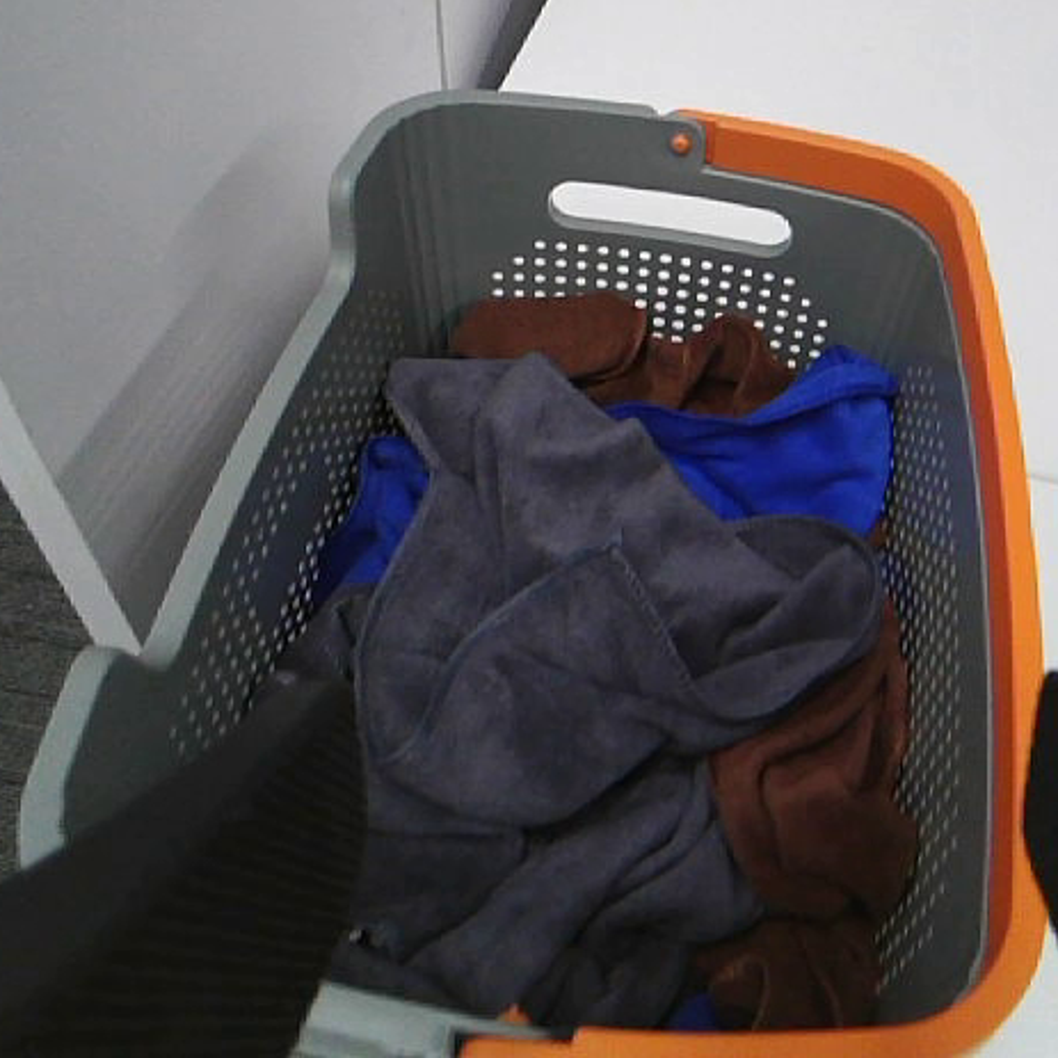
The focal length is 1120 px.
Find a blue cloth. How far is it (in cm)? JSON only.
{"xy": [812, 453], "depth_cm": 52.6}
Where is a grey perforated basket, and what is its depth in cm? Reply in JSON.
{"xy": [446, 222], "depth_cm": 52.8}
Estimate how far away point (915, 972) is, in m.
0.363
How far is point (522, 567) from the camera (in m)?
0.461
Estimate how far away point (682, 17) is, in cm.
94.2
